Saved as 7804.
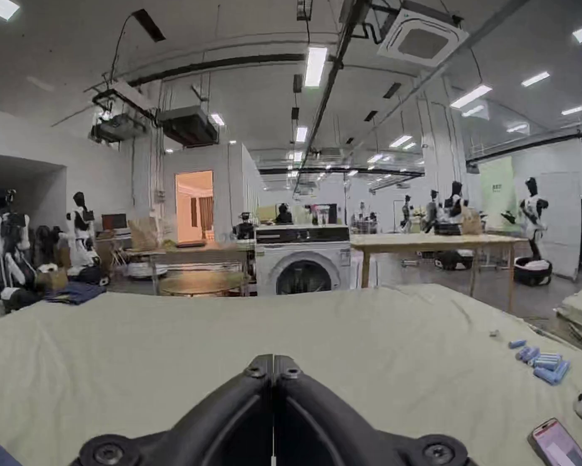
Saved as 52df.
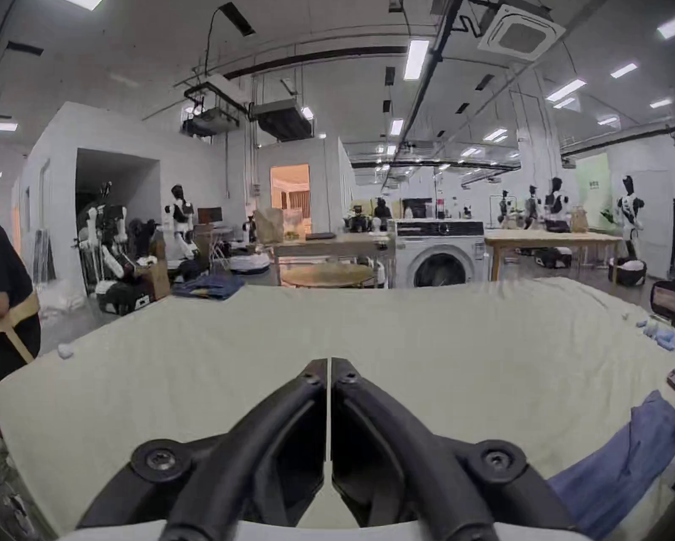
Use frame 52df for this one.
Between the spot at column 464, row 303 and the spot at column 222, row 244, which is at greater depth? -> the spot at column 222, row 244
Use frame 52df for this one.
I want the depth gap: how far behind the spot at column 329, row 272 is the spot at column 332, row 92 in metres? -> 4.52 m
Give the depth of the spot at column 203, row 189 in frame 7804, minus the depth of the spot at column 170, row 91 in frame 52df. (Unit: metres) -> 3.02 m
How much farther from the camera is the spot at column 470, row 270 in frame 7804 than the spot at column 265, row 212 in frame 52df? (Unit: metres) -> 1.93 m
